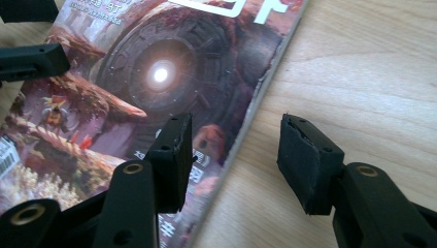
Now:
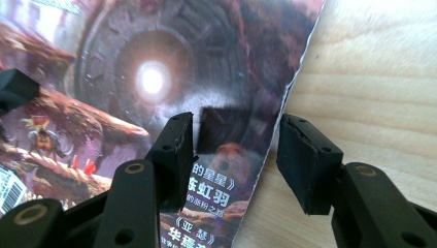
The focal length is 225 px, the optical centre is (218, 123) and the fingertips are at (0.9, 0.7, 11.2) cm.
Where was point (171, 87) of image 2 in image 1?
[174, 79]
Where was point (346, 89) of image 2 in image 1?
[307, 95]
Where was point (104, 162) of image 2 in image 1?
[100, 138]
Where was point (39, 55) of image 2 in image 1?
[79, 50]
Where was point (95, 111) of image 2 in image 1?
[108, 94]
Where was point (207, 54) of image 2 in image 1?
[206, 57]
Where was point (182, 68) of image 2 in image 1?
[186, 66]
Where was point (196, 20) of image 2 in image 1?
[203, 34]
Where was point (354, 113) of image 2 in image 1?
[313, 113]
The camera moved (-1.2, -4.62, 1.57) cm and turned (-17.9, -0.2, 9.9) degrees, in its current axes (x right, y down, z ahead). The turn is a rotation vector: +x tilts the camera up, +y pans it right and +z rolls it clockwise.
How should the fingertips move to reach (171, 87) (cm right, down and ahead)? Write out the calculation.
In image 1: (174, 79)
Lens distortion: small
Without the rotation = (174, 79) rotated by (17.9, 0.2, -9.9) degrees = (156, 9)
Parallax in y = 9 - 87 = -78 px
Pixels from centre = 9 - 123 = -114 px
Depth = (focal length × move down - pixels from centre × move ahead) / parallax = (225 × (-4.62) - (-114) × 1.57) / (-78) = (-1039.5 - (-178.98)) / (-78) = -860.52 / (-78) = 11.0 cm
Right of the camera = (x - centre x) × depth / focal length = (171 - 218) × 11.0 / 225 = -2.3 cm
Down from the camera = (y - centre y) × depth / focal length = (87 - 123) × 11.0 / 225 = -1.8 cm
From the fingertips = (right, down, depth) - fingertips = (-2.3, -1.8, 11.0) - (0.9, 0.7, 11.2) = (-3.2, -2.5, -0.2) cm
Would closing now pinch that exact spot? no
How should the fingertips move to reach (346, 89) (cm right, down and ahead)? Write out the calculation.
In image 1: (307, 95)
Lens distortion: small
Without the rotation = (307, 95) rotated by (17.9, 0.2, -9.9) degrees = (304, 1)
Parallax in y = 1 - 89 = -88 px
Pixels from centre = 1 - 123 = -122 px
Depth = (focal length × move down - pixels from centre × move ahead) / parallax = (225 × (-4.62) - (-122) × 1.57) / (-88) = (-1039.5 - (-191.54)) / (-88) = -847.96 / (-88) = 9.6 cm
Right of the camera = (x - centre x) × depth / focal length = (346 - 218) × 9.6 / 225 = 5.5 cm
Down from the camera = (y - centre y) × depth / focal length = (89 - 123) × 9.6 / 225 = -1.5 cm
From the fingertips = (right, down, depth) - fingertips = (5.5, -1.5, 9.6) - (0.9, 0.7, 11.2) = (4.6, -2.2, -1.6) cm
Would closing now pinch that exact spot? no
